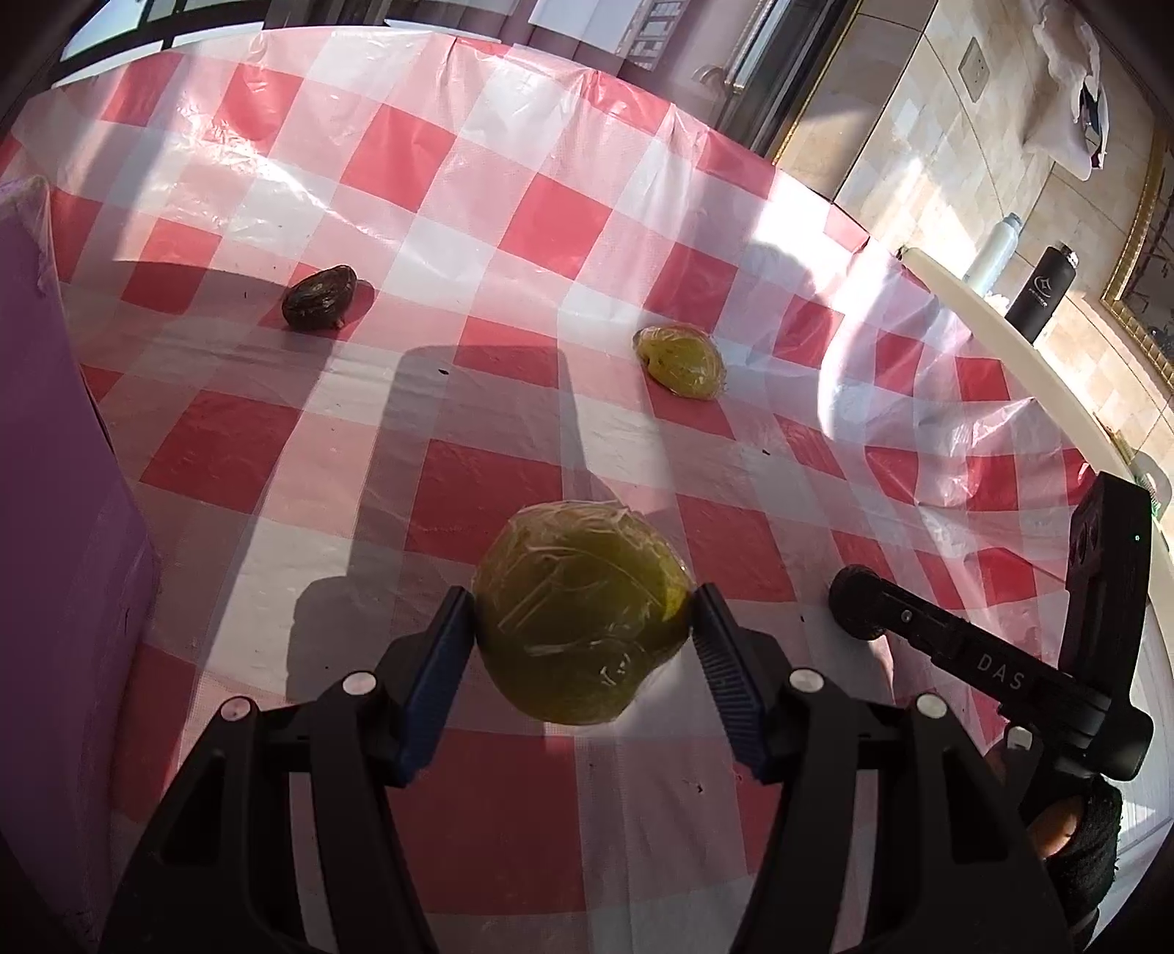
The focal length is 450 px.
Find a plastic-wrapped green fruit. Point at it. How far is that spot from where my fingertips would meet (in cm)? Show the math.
Where the fingertips would meet: pixel (585, 601), depth ≈ 13.1 cm
Plastic-wrapped green fruit: pixel (584, 624), depth ≈ 9.7 cm
Ahead = object depth − fingertip depth = 9.7 − 13.1 = -3.4 cm
Right of the fingertips ≈ 0.0 cm
Down from the fingertips ≈ -0.3 cm
Total distance = √(ahead² + right² + down²) = √((-3.4)² + 0.0² + (-0.3)²) = 3.4 cm
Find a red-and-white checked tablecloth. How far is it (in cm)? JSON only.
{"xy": [514, 221], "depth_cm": 24.3}
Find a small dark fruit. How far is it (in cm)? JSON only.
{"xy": [321, 296], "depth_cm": 18.0}
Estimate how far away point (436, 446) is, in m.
0.18
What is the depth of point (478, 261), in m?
0.25
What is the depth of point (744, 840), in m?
0.11
